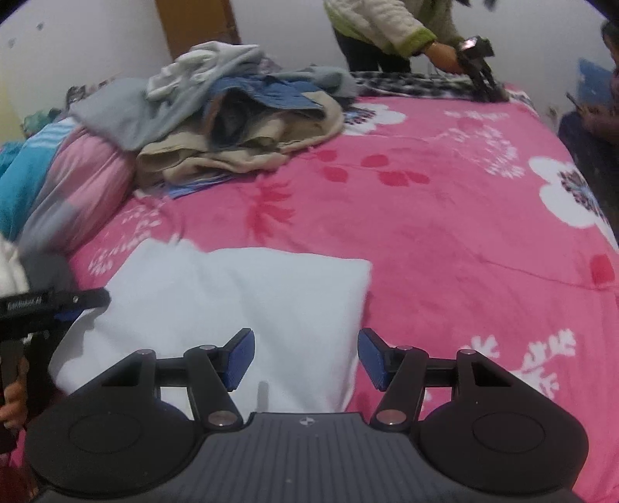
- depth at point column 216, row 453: 4.7 cm.
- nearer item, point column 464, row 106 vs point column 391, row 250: Point column 391, row 250.
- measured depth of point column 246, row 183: 42.0 cm.
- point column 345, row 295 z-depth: 20.5 cm.
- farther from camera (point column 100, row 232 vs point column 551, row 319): Point column 100, row 232.
